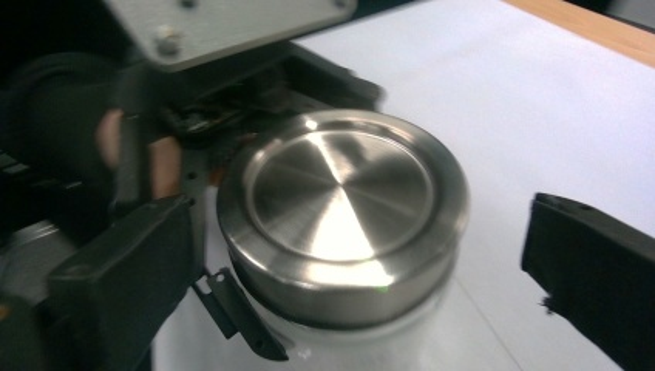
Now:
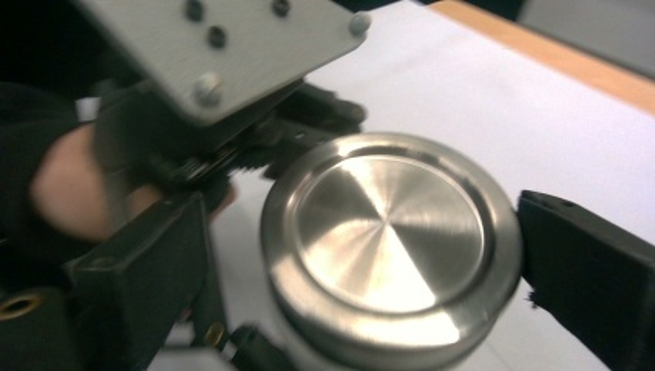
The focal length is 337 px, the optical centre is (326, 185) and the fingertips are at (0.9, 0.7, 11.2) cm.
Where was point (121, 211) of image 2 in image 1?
[139, 155]
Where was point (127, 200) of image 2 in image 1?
[148, 147]
